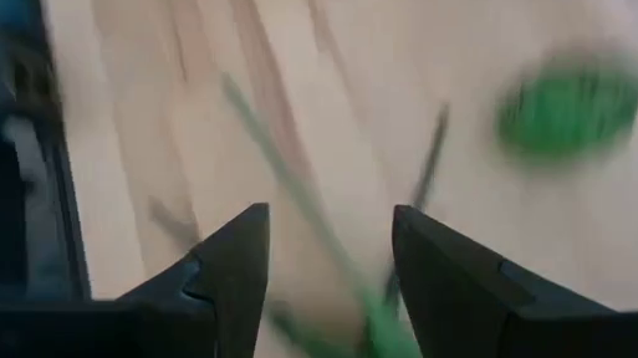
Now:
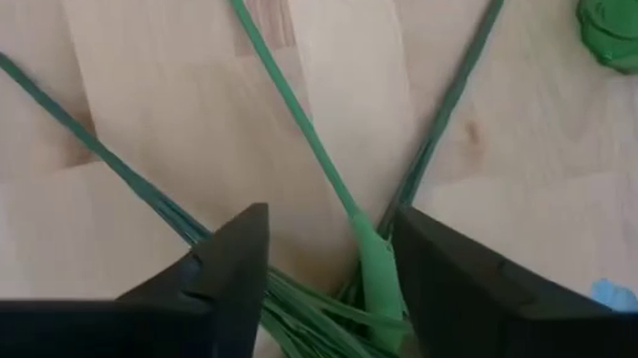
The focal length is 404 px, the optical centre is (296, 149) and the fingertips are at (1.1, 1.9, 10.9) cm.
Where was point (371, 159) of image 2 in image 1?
[369, 247]
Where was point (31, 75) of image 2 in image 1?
[167, 211]
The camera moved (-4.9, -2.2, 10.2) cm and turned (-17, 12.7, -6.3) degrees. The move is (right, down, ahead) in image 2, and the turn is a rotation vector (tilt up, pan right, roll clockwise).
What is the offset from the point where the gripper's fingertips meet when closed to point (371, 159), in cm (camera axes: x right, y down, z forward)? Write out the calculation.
In image 1: (369, 247)
Lens distortion: small
Corrected for the turn = (369, 247) rotated by (17, -12.7, 6.3) degrees = (273, 127)
Shift in x = 273 - 371 = -98 px
Pixels from centre = 273 - 296 = -23 px
Depth = (focal length × move right - pixels from centre × move ahead) / shift = (404 × (-4.9) - (-23) × 10.2) / (-98) = (-1979.6 - (-234.6)) / (-98) = -1745 / (-98) = 17.8 cm
Right of the camera = (x - centre x) × depth / focal length = (371 - 296) × 17.8 / 404 = 3.3 cm
Down from the camera = (y - centre y) × depth / focal length = (159 - 149) × 17.8 / 404 = 0.4 cm
From the fingertips = (right, down, depth) - fingertips = (3.3, 0.4, 17.8) - (1.1, 1.9, 10.9) = (2.2, -1.5, 6.9) cm
Between the fingers? no
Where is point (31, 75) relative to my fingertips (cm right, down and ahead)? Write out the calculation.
In image 1: (167, 211)
Lens distortion: small
Corrected for the turn = (167, 211) rotated by (17, -12.7, 6.3) degrees = (58, 69)
Shift in x = 58 - 31 = 27 px
Pixels from centre = 58 - 296 = -238 px
Depth = (focal length × move right - pixels from centre × move ahead) / shift = (404 × (-4.9) - (-238) × 10.2) / 27 = (-1979.6 - (-2427.6)) / 27 = 448 / 27 = 16.6 cm
Right of the camera ≈ -11.0 cm
Down from the camera ≈ -3.1 cm
From the fingertips = (right, down, depth) - fingertips = (-11.0, -3.1, 16.6) - (1.1, 1.9, 10.9) = (-12.1, -5.0, 5.7) cm
Between the fingers? no
